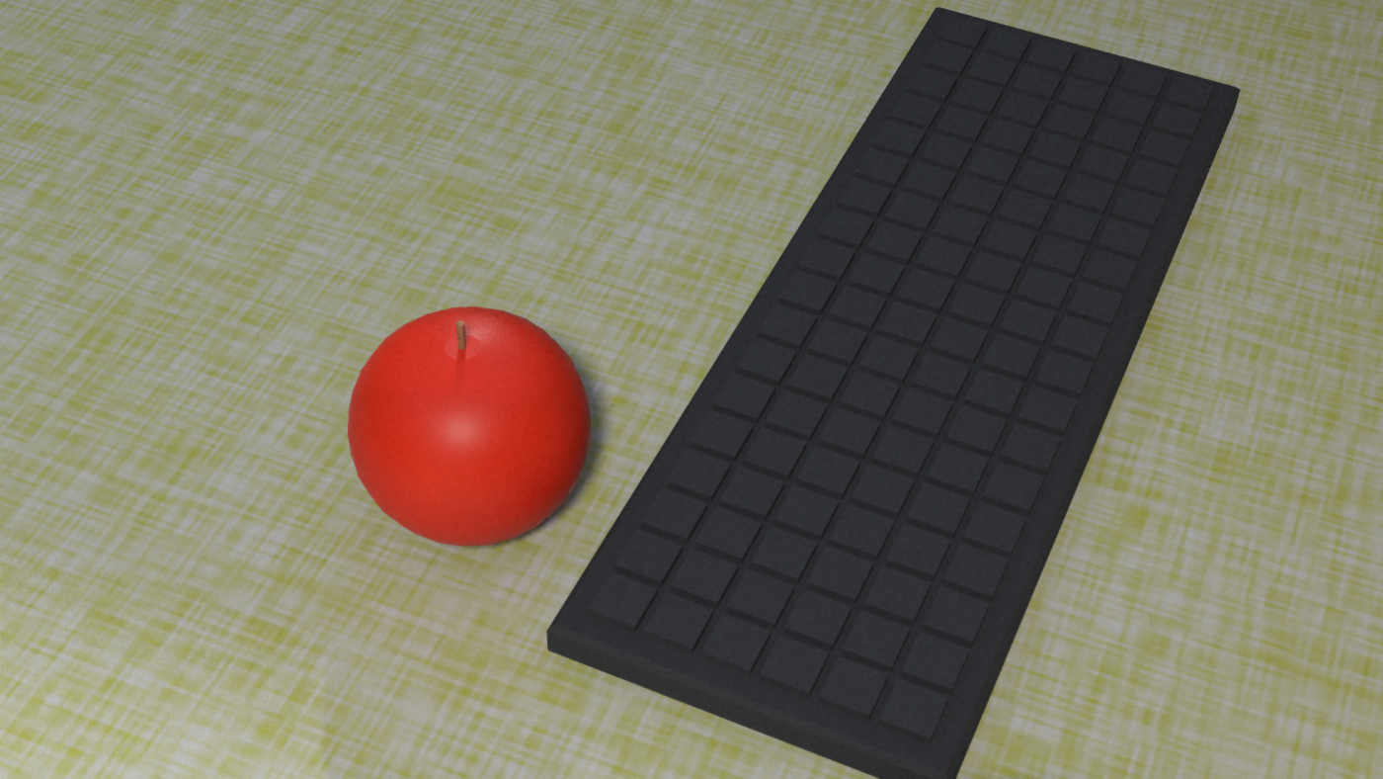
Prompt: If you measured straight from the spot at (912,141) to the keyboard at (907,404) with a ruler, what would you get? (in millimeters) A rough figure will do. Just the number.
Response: 140

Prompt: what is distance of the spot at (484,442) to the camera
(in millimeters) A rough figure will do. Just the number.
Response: 585

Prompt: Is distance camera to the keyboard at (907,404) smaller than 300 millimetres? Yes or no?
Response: No

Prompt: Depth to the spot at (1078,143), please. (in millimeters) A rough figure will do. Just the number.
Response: 753

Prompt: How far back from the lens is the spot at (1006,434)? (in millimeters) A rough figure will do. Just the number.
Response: 652

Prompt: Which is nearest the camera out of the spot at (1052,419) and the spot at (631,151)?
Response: spot at (1052,419)

